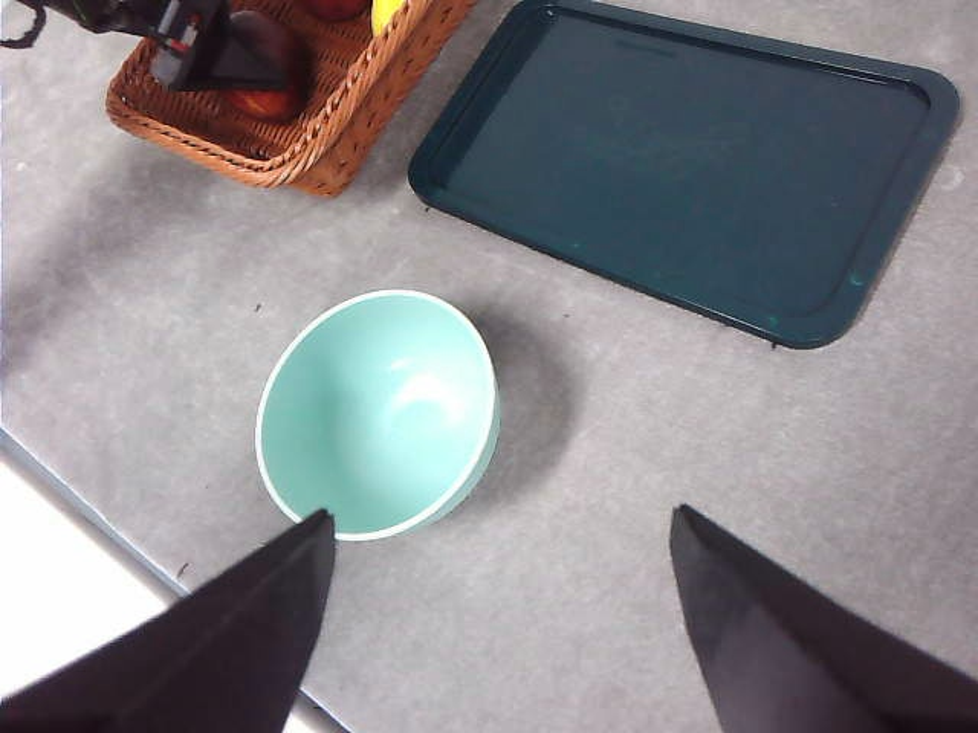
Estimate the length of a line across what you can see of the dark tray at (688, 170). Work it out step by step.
True span ≈ 26.9 cm
Edges: (477, 61), (904, 227)
Apparent span = sqrt((904 - 477)^2 + (227 - 61)^2) = 458 px
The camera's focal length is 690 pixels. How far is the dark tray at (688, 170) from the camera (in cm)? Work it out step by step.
Distance = focal length * true span / apparent span = 690 * 26.9 / 458 = 40.5 cm
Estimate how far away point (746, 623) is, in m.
0.092
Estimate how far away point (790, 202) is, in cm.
34.7
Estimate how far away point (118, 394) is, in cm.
43.9
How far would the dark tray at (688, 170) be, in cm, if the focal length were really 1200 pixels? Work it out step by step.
Distance = focal length * true span / apparent span = 1200 * 26.9 / 458 = 70.5 cm
